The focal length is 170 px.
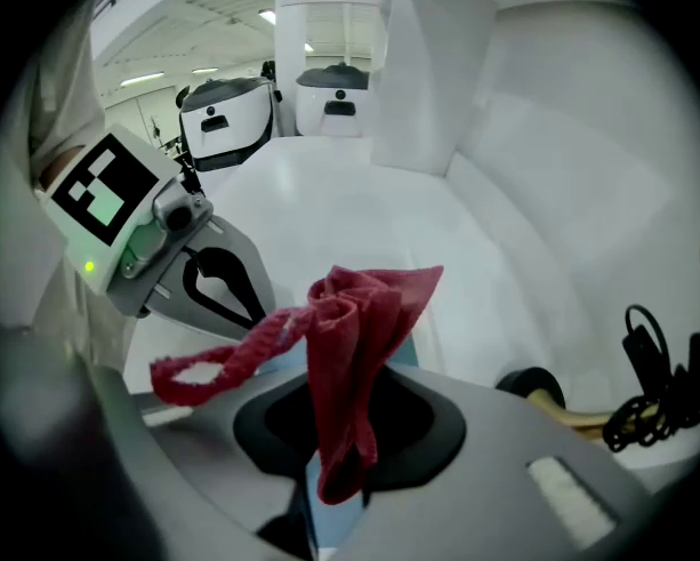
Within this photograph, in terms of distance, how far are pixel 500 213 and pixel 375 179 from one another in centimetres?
26.6

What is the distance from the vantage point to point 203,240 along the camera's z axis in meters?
0.108

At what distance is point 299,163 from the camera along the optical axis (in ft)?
1.220

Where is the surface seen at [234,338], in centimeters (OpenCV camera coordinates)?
(-9.1, 4.6, 11.9)

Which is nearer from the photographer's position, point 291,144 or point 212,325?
point 212,325

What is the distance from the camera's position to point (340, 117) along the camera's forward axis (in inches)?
26.24

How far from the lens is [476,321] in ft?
0.567

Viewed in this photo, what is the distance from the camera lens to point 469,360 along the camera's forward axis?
14.9 cm

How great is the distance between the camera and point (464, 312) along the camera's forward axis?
0.179m

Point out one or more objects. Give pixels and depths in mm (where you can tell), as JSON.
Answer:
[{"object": "black cable", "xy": [660, 371]}, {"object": "cloth", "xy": [352, 329], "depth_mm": 85}]

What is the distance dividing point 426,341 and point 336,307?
11.6 centimetres

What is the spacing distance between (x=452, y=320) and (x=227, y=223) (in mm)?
242

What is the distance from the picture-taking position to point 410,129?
1.029 ft

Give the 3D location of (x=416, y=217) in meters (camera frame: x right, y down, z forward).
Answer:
(0.115, -0.109, 0.277)

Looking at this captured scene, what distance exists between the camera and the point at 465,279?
0.680 ft

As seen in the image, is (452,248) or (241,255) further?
(452,248)

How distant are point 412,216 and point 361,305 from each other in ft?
0.798
